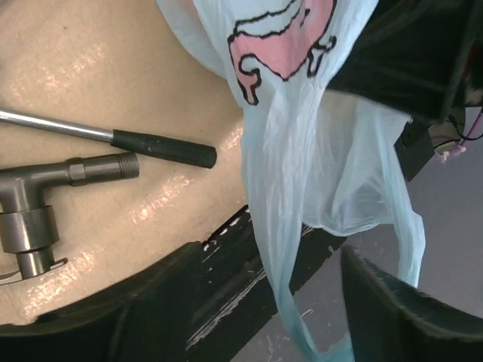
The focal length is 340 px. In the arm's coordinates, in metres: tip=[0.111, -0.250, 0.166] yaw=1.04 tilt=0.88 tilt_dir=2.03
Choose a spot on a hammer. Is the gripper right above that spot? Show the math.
Hammer: pixel (66, 128)
Spot straight below the gripper: (168, 199)
Gap right in the image ≈ -0.068 m
Gap up in the image ≈ 0.054 m
Image right, in the arm's axes = (cos(yaw), sin(yaw)) = (cos(1.04), sin(1.04)) = (0.506, 0.862)
Image up, in the arm's axes = (-sin(yaw), cos(yaw)) = (-0.862, 0.506)
Move = gap right × image right + gap up × image up = -0.068 × (0.506, 0.862) + 0.054 × (-0.862, 0.506) = (-0.081, -0.031) m
Goal = tip + move = (0.111, -0.250) + (-0.081, -0.031) = (0.030, -0.281) m
Length of the move = √((-0.081)² + (-0.031)²) = 0.087 m
Lined up (within 0.02 m)? 0.087 ≥ 0.02, so no
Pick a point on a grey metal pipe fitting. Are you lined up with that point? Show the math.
Grey metal pipe fitting: pixel (26, 200)
Spot straight below the gripper: (168, 199)
Gap right in the image ≈ -0.092 m
Gap up in the image ≈ 0.010 m
Image right, in the arm's axes = (cos(yaw), sin(yaw)) = (cos(1.04), sin(1.04)) = (0.506, 0.862)
Image up, in the arm's axes = (-sin(yaw), cos(yaw)) = (-0.862, 0.506)
Move = gap right × image right + gap up × image up = -0.092 × (0.506, 0.862) + 0.010 × (-0.862, 0.506) = (-0.055, -0.074) m
Goal = tip + move = (0.111, -0.250) + (-0.055, -0.074) = (0.056, -0.324) m
Length of the move = √((-0.055)² + (-0.074)²) = 0.092 m
Lined up (within 0.02 m)? 0.092 ≥ 0.02, so no
